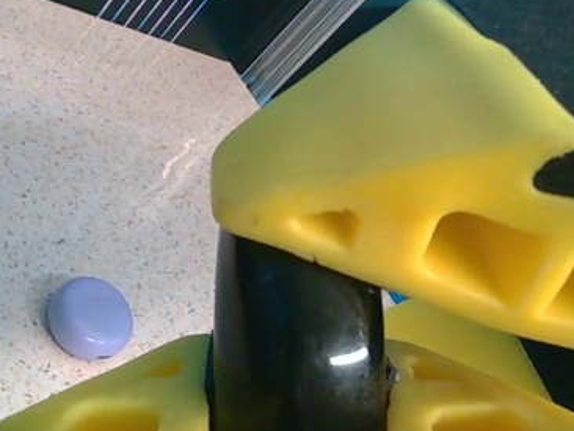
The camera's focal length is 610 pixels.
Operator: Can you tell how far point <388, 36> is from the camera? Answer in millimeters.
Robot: 71 mm
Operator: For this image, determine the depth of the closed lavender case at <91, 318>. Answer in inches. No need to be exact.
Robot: 13 in
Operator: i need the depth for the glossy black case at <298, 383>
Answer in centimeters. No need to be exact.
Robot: 7 cm
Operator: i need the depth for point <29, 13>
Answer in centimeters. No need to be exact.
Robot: 53 cm
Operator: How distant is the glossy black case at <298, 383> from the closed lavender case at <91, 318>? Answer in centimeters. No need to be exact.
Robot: 30 cm
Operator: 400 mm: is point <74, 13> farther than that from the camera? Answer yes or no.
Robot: yes
